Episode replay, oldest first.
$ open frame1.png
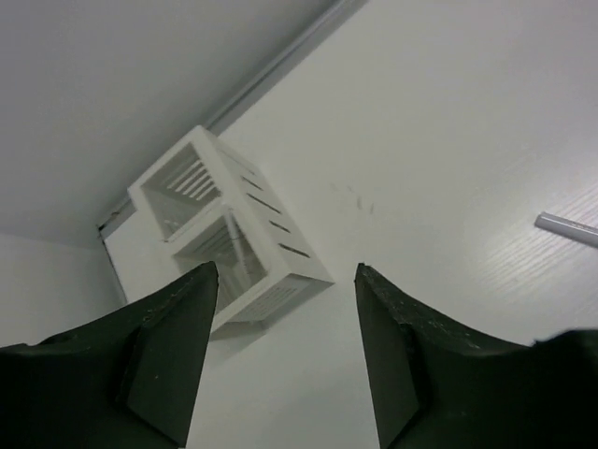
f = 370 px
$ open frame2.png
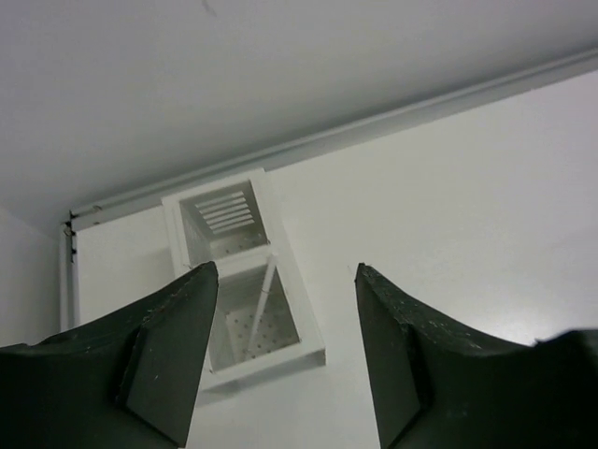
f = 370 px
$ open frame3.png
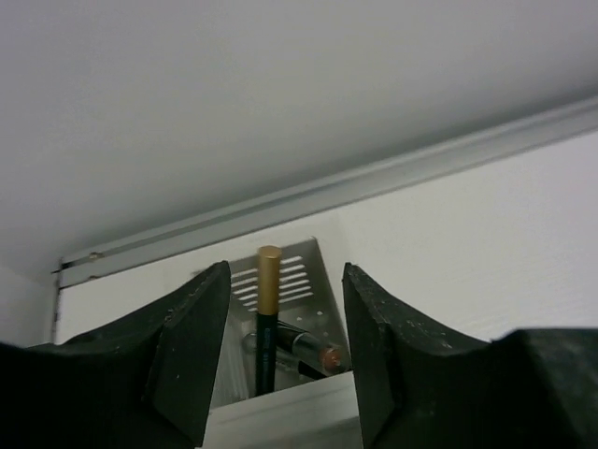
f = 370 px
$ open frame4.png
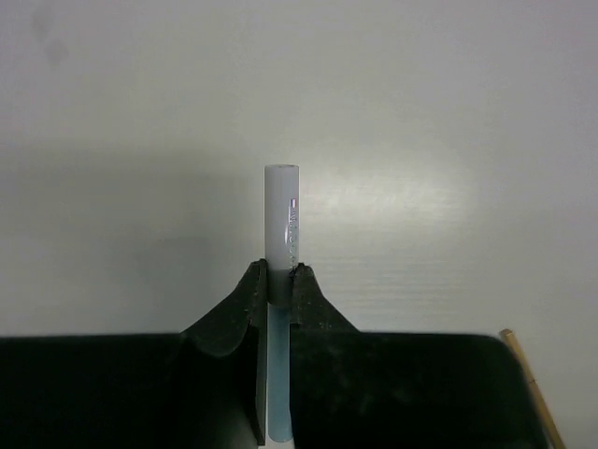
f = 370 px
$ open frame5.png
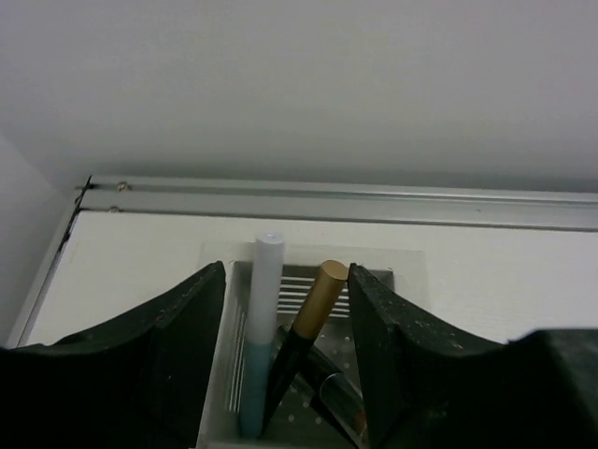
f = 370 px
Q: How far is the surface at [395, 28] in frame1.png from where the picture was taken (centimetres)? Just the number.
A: 44.9
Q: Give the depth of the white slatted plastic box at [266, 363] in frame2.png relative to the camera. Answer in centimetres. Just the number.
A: 28.8
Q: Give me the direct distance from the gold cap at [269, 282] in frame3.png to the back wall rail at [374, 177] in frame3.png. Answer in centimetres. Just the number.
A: 23.5
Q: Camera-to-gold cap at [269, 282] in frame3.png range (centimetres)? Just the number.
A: 19.8
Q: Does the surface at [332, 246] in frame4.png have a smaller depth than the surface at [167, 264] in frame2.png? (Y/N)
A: Y
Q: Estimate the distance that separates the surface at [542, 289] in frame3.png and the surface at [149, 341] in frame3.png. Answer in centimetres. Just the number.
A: 32.0
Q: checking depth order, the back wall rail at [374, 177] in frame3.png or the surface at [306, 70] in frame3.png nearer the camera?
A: surface at [306, 70] in frame3.png
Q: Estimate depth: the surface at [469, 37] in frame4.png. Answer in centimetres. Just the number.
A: 24.6
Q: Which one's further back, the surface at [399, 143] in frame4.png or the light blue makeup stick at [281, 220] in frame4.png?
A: surface at [399, 143] in frame4.png
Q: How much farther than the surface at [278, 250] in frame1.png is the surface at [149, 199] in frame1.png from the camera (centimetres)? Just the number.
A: 6.7
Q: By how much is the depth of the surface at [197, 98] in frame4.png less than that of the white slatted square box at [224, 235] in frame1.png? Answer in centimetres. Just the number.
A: 14.4
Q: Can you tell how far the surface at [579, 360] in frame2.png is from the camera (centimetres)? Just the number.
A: 3.5
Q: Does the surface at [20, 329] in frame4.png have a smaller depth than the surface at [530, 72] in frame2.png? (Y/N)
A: Y
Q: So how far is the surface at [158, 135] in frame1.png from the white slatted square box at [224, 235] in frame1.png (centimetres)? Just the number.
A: 28.0
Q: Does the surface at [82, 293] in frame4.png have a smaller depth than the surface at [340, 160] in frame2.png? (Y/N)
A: Y
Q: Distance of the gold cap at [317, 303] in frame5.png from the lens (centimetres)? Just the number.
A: 15.9
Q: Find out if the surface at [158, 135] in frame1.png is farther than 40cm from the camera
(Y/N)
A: Y
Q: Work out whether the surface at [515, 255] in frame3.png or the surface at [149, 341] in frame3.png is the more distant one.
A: surface at [515, 255] in frame3.png
